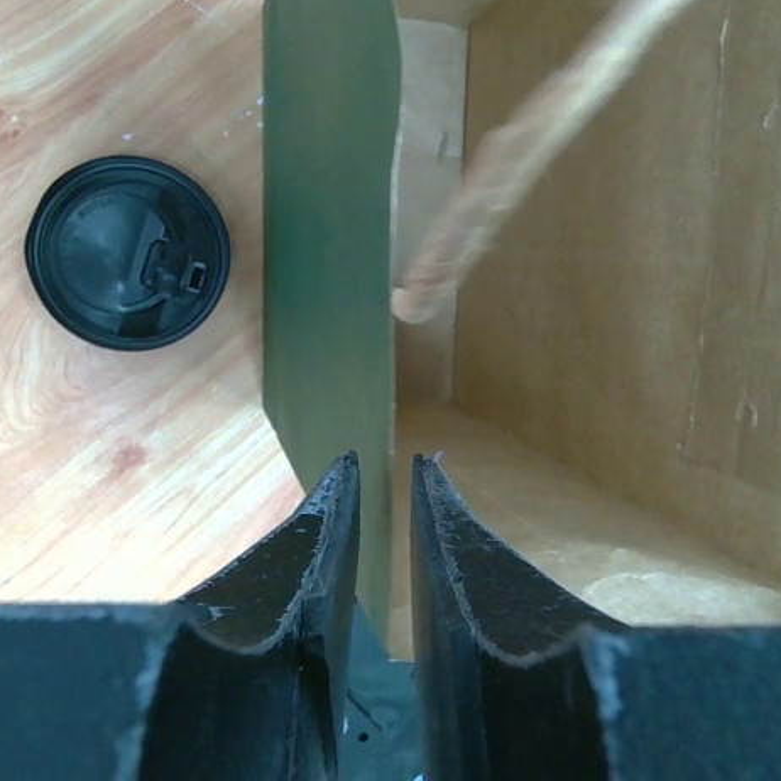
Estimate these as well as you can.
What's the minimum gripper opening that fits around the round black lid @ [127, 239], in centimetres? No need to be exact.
about 9 centimetres
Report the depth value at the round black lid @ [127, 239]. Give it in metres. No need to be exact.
about 0.35 metres
